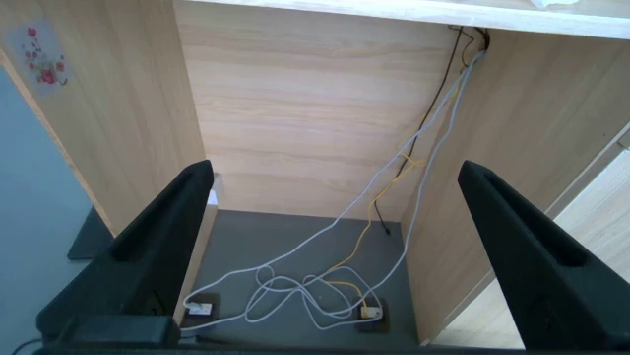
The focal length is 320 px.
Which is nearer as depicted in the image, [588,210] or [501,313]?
[588,210]

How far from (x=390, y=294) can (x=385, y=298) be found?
2.2 centimetres

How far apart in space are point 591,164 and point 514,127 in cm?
18.9

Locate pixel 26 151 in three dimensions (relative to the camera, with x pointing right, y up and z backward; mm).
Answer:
(-1211, 164, -1400)

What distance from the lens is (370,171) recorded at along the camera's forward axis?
1107 millimetres

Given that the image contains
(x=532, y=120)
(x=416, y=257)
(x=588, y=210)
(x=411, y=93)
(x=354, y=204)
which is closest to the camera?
(x=588, y=210)

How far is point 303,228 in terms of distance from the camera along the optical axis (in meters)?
1.239

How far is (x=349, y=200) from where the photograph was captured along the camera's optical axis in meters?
1.216

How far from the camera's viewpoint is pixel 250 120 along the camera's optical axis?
0.977m

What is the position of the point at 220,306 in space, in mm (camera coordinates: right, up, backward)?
(-300, -364, -1051)

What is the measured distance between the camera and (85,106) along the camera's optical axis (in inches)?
20.17

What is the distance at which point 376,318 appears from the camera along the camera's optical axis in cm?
105.7

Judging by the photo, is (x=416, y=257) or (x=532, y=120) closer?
(x=532, y=120)

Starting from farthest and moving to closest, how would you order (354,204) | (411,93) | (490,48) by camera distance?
(354,204) → (411,93) → (490,48)

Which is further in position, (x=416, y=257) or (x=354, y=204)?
(x=354, y=204)

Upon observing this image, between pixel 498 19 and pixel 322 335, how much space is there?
3.106 feet

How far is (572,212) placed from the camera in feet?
1.681

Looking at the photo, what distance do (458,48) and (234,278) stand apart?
3.052 ft

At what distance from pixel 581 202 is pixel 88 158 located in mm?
755

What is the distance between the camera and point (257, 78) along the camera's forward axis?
878mm

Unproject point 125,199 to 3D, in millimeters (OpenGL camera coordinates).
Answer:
(-371, -19, -651)

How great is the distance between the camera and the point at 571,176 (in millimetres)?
511

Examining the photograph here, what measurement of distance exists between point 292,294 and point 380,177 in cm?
47.8
